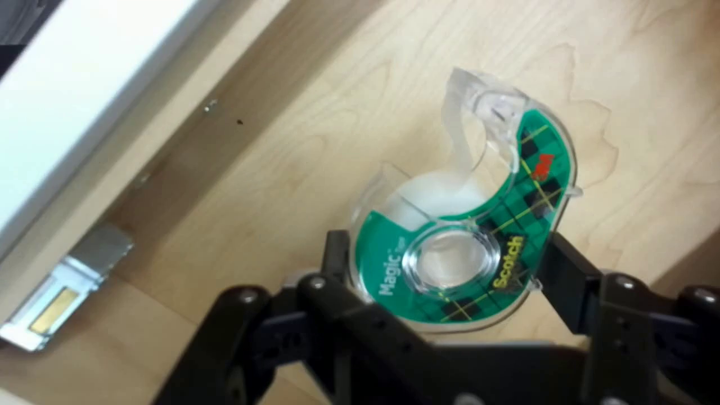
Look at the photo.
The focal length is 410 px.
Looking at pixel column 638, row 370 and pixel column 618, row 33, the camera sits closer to pixel column 638, row 370.
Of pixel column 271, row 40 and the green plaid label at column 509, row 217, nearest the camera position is the green plaid label at column 509, row 217.
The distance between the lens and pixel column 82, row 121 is 9.8 cm.
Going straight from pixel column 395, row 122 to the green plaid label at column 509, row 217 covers 8.9 cm.
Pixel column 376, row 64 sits 20.7 cm from the camera.
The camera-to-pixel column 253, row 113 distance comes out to 20.5 cm.
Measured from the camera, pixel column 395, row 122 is 21.8 cm away.
